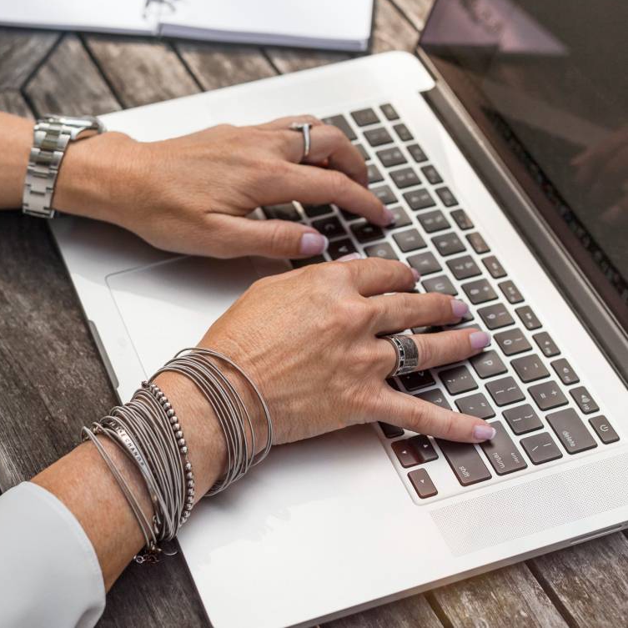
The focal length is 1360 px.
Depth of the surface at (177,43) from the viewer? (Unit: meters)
around 0.944 meters

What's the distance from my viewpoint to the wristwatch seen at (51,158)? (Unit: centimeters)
around 84.5 centimeters

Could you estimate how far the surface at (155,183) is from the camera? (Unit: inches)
around 32.6 inches

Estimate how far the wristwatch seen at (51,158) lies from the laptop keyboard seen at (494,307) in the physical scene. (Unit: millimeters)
around 285 millimeters

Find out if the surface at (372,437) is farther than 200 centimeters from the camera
no

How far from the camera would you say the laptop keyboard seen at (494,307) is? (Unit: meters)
around 0.803 meters

